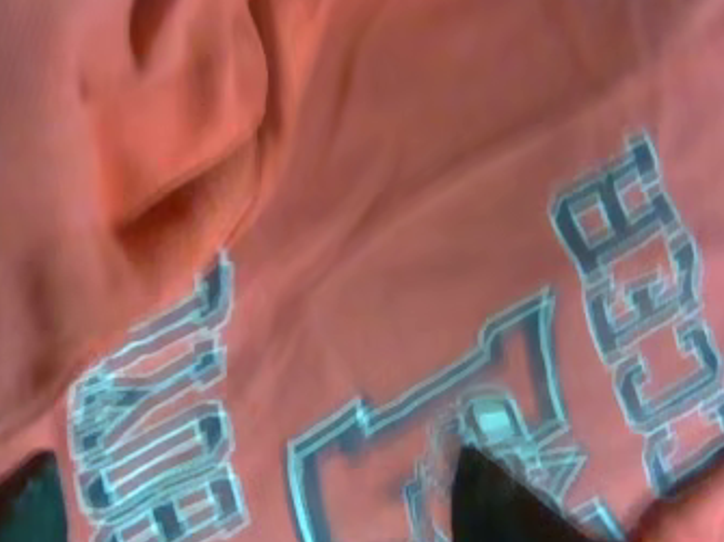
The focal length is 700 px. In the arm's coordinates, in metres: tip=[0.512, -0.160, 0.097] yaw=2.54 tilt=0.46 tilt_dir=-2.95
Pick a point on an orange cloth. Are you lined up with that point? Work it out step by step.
Orange cloth: pixel (489, 83)
Where the gripper would land: (139, 318)
Offset right in the image: about 0.107 m
Offset up in the image: about 0.065 m
Image right, in the arm's axes = (cos(yaw), sin(yaw)) = (cos(2.54), sin(2.54)) = (-0.824, 0.566)
Image up, in the arm's axes = (-sin(yaw), cos(yaw)) = (-0.566, -0.824)
Move = offset right * image right + offset up * image up = 0.107 * (-0.824, 0.566) + 0.065 * (-0.566, -0.824) = (-0.125, 0.007) m
Goal = tip + move = (0.512, -0.160) + (-0.125, 0.007) = (0.387, -0.153) m
Distance to move = sqrt((-0.125)^2 + 0.007^2) = 0.125 m
Lined up (within 0.02 m)? 0.125 >= 0.02, so no
